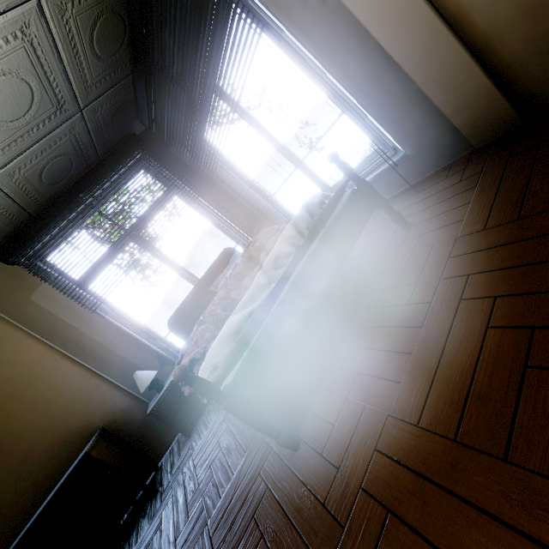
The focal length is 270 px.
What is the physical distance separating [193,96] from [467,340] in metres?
2.99

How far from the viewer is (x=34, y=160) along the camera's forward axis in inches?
101

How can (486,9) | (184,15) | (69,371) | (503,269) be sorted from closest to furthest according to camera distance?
1. (503,269)
2. (486,9)
3. (184,15)
4. (69,371)

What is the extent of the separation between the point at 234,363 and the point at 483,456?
1.11 m

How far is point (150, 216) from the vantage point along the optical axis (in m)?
3.44

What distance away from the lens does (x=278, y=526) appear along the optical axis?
124 centimetres

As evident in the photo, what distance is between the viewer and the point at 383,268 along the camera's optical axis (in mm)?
1913

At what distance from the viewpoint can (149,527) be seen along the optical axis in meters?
2.32

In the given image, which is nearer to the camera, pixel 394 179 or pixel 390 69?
pixel 390 69

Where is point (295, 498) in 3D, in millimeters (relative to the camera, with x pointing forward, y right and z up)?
(1256, 96, -1026)

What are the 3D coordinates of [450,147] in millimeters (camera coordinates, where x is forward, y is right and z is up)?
(2020, 1297, 937)

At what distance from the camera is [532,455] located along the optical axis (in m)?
0.71

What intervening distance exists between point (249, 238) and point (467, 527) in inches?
147

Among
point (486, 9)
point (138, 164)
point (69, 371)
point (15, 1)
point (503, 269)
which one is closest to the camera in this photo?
point (503, 269)

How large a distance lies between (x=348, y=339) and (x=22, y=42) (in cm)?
289

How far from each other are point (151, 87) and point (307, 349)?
10.3ft

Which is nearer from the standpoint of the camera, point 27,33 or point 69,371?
point 27,33

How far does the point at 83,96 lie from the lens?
2543 mm

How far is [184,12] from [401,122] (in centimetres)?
184

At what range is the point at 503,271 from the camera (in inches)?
44.6

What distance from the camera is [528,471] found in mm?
701

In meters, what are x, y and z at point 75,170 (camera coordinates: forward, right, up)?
(3.15, -2.28, 1.20)

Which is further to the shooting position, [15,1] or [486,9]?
[15,1]
